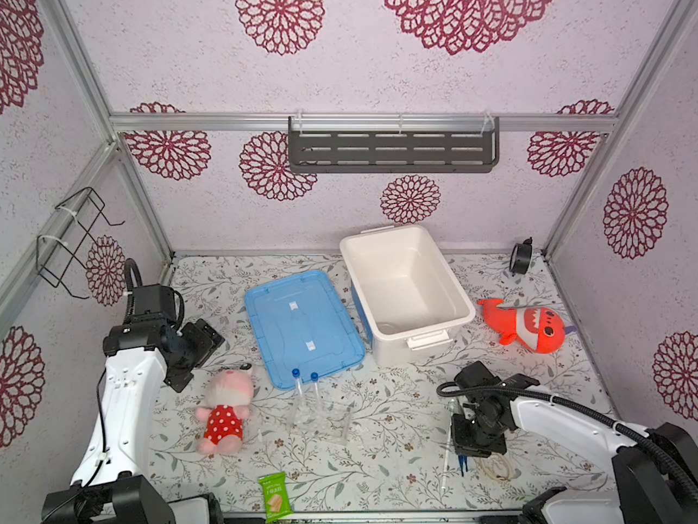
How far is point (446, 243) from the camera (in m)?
1.28
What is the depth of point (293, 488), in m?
0.82
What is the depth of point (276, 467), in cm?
84.1
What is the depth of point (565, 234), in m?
1.20
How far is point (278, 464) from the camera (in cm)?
84.7
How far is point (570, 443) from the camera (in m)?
0.54
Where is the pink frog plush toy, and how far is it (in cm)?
(226, 411), 85.7 cm
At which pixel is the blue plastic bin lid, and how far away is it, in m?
(301, 330), 1.035 m
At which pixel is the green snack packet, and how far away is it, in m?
(277, 504), 0.786 m
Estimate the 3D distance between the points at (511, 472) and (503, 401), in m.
0.31
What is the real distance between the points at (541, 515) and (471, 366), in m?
0.26
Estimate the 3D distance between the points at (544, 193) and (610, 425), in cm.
80.3
